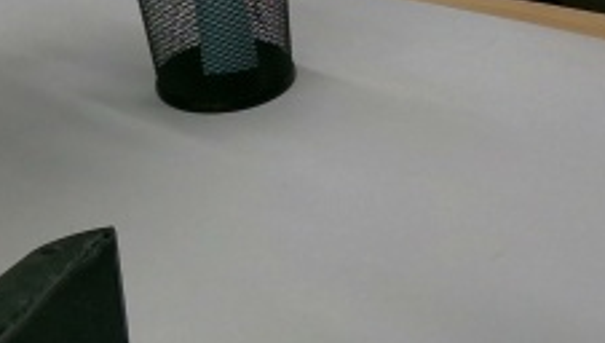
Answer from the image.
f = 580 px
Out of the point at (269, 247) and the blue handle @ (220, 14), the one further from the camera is the blue handle @ (220, 14).
